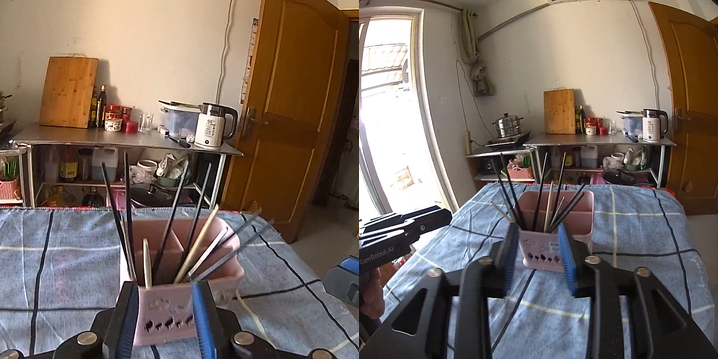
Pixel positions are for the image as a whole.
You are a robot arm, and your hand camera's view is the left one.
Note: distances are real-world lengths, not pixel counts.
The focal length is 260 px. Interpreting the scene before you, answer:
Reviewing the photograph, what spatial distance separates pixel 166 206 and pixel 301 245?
1339 mm

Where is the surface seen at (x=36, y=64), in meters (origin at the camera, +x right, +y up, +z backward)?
(-0.861, 0.746, -1.330)

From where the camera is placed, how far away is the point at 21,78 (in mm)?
1326

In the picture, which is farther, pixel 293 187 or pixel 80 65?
pixel 293 187

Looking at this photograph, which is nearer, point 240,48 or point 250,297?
point 250,297

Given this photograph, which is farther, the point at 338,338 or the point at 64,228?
the point at 64,228

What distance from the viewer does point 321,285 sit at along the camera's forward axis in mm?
462

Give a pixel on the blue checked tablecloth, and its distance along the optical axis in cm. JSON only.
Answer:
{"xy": [2, 263], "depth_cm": 36.6}

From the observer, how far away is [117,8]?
4.447ft

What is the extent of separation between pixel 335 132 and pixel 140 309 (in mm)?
3295

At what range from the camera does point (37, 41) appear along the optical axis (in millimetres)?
1277

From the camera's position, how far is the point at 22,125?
142.2 cm

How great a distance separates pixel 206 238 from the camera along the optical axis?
36.8 cm

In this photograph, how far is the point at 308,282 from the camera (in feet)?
1.518

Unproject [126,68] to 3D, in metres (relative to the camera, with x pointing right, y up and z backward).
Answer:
(-0.322, 0.709, -1.519)

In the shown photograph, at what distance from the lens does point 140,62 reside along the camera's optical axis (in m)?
1.531

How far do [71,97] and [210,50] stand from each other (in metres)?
0.944

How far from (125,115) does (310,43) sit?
131.5 cm
